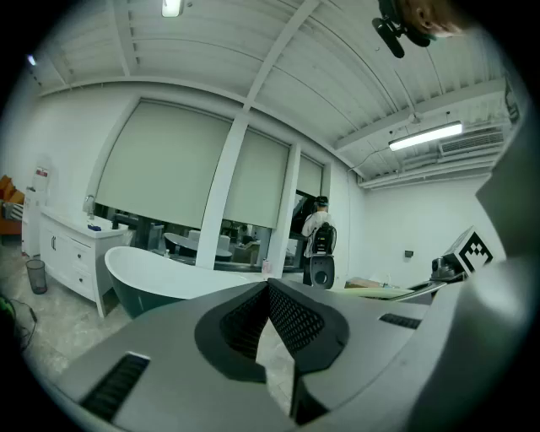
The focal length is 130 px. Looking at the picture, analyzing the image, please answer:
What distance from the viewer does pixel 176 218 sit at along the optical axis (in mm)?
1218

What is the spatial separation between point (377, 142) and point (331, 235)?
1.887 metres

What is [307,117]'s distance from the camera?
1529mm

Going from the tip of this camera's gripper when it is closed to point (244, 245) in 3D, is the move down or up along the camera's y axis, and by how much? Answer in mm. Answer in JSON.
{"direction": "down", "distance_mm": 346}

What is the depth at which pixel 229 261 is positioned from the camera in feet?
5.433

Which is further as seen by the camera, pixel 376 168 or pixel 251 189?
pixel 376 168

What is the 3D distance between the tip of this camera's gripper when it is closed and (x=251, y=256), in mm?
1788

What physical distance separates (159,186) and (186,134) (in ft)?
2.328

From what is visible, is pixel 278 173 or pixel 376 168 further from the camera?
pixel 376 168

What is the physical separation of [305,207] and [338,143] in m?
1.240

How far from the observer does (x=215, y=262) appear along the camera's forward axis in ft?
5.103

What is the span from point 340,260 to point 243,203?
1983 mm

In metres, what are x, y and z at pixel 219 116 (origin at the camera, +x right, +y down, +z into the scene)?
(-0.676, -1.376, 1.403)

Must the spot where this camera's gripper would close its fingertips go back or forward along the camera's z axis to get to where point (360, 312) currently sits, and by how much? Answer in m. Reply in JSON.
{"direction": "back", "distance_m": 0.067}

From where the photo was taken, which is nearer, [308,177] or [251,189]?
[251,189]

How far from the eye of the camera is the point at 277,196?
1.771 metres

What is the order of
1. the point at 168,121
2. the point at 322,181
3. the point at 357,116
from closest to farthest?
the point at 168,121 < the point at 357,116 < the point at 322,181

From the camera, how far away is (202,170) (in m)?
1.342

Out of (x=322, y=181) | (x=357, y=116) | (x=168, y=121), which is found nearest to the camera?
(x=168, y=121)

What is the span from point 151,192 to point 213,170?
75.1 centimetres

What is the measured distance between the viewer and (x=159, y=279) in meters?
0.889

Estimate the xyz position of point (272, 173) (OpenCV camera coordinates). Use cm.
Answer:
(4.9, -61.8, 175.2)

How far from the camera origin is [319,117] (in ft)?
4.878

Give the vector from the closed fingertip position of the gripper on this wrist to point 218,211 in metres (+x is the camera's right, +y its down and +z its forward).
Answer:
(-0.552, -0.112, 1.207)

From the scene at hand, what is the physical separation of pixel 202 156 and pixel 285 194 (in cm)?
117.0

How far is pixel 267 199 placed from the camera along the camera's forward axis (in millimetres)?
1708

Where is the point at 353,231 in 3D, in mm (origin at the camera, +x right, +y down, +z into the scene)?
(1698, 301, 2310)
